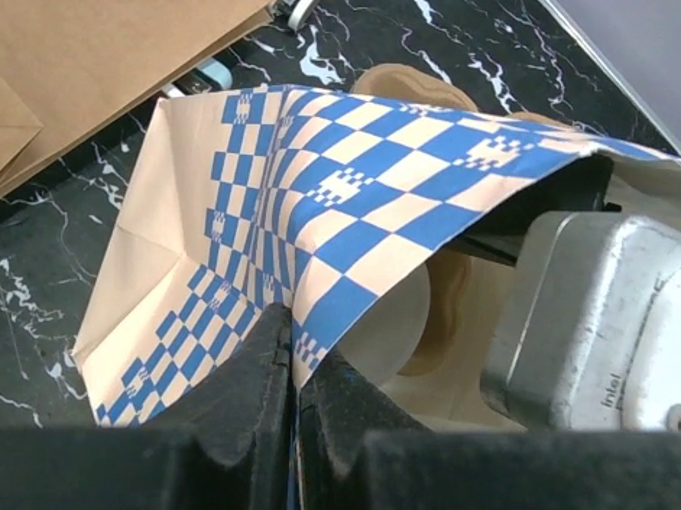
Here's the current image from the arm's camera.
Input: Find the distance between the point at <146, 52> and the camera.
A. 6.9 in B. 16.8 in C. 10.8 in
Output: B
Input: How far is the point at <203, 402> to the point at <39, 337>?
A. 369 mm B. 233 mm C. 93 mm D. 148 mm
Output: A
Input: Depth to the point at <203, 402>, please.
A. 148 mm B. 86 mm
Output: B
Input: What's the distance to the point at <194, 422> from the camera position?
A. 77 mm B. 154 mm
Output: A
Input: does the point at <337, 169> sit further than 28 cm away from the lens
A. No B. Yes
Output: A
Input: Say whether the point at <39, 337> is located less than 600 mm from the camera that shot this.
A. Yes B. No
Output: A
